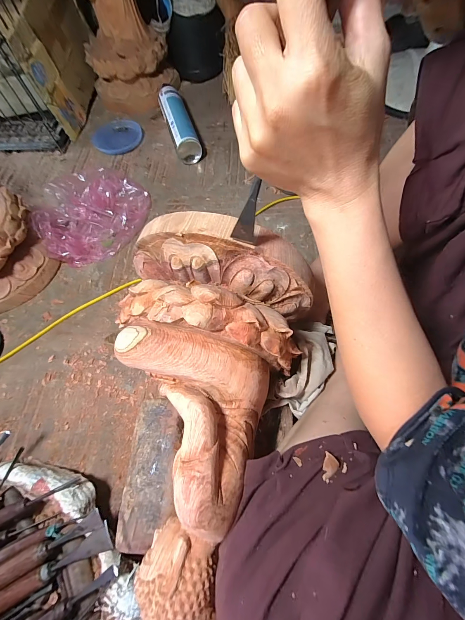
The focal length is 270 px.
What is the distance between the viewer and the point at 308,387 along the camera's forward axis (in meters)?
0.359

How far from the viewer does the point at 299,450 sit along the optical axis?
0.272m

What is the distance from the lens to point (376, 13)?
0.423 feet

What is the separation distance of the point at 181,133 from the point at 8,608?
0.863 m

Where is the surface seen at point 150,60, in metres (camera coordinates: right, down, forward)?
(-0.226, -0.687, 0.738)

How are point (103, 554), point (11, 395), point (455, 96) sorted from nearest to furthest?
1. point (455, 96)
2. point (103, 554)
3. point (11, 395)

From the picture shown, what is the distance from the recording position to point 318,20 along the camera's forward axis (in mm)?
114

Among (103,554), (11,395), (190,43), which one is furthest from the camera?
(190,43)

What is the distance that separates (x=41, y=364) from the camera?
0.498 m

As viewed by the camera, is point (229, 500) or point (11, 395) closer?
point (229, 500)

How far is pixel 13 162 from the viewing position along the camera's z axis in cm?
76.1

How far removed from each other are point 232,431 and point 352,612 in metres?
0.148

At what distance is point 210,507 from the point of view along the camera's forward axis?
0.754ft

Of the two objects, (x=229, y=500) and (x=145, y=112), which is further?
(x=145, y=112)

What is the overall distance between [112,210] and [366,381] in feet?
2.103

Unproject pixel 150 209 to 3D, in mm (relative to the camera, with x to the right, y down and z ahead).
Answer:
(-197, -241, 646)

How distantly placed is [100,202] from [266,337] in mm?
562

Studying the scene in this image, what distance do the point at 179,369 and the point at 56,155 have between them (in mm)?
832

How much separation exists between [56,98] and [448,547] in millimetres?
1066

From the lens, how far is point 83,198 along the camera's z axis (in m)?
0.598

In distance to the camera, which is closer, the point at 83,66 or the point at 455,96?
the point at 455,96

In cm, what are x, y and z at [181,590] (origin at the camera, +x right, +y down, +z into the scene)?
(-4.5, 24.9, 23.8)

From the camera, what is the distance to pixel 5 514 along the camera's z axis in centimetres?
33.9
